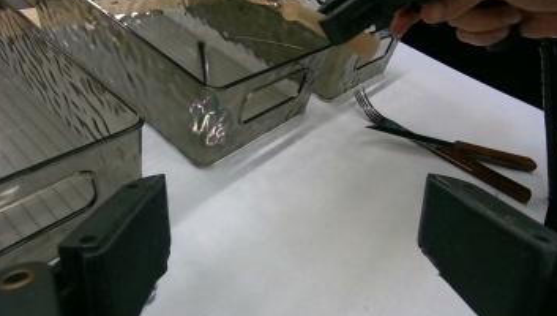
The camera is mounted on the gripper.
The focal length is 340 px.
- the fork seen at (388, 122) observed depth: 15.3 in.
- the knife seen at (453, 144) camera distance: 14.5 in.
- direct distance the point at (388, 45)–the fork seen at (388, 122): 4.3 in.
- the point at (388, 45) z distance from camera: 17.0 in.
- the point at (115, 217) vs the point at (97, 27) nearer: The point at (115, 217).
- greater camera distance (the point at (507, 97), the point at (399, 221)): The point at (507, 97).
